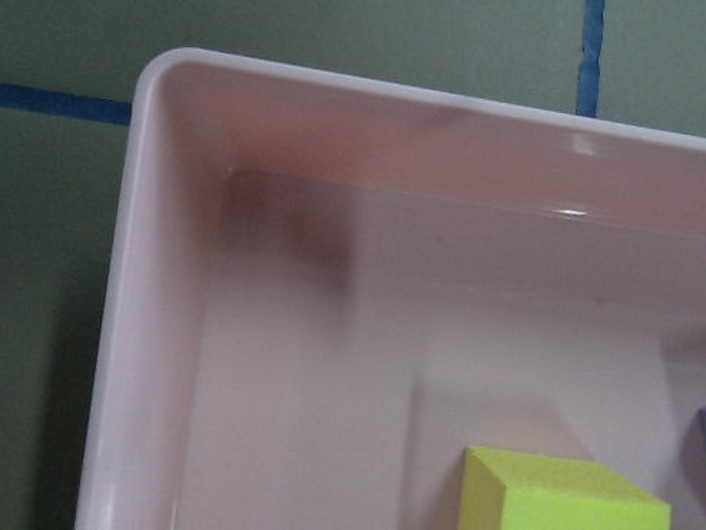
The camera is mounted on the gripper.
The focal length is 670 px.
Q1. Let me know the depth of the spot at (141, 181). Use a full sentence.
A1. Along the camera's viewing axis, the spot at (141, 181) is 193 mm out.

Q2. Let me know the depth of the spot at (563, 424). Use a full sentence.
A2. Along the camera's viewing axis, the spot at (563, 424) is 292 mm out.

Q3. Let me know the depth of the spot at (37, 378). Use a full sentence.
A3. Along the camera's viewing axis, the spot at (37, 378) is 283 mm out.

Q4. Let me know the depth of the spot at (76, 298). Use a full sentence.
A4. Along the camera's viewing axis, the spot at (76, 298) is 287 mm out.

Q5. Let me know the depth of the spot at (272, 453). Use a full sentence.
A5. Along the camera's viewing axis, the spot at (272, 453) is 285 mm out.

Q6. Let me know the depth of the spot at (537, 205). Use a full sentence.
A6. Along the camera's viewing axis, the spot at (537, 205) is 293 mm out.

